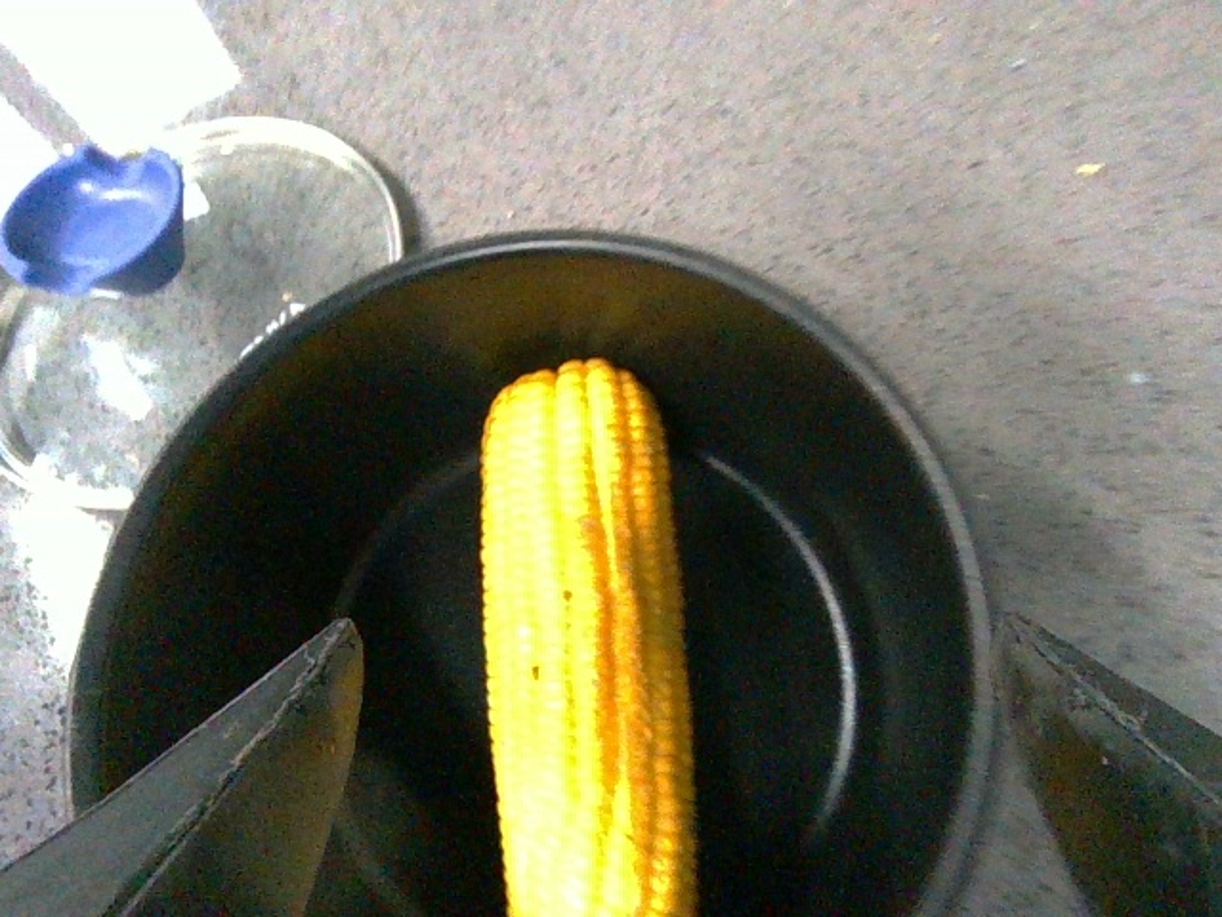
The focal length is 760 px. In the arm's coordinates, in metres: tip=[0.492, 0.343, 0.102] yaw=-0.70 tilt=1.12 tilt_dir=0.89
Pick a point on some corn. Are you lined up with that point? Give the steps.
Corn: at (583, 597)
Going straight down, the gripper lands at: (660, 771)
Error right in the picture ~ -0.017 m
Error up in the picture ~ 0.036 m
Picture right, in the arm's axes = (cos(yaw), sin(yaw)) = (cos(-0.70), sin(-0.70)) = (0.765, -0.644)
Picture up, in the arm's axes = (-sin(yaw), cos(yaw)) = (0.644, 0.765)
Move = error right * picture right + error up * picture up = -0.017 * (0.765, -0.644) + 0.036 * (0.644, 0.765) = (0.010, 0.038) m
New position = tip + move = (0.492, 0.343) + (0.010, 0.038) = (0.502, 0.381) m
Length of the move = sqrt(0.010**2 + 0.038**2) = 0.039 m
Lined up (within 0.02 m)? 0.039 >= 0.02, so no
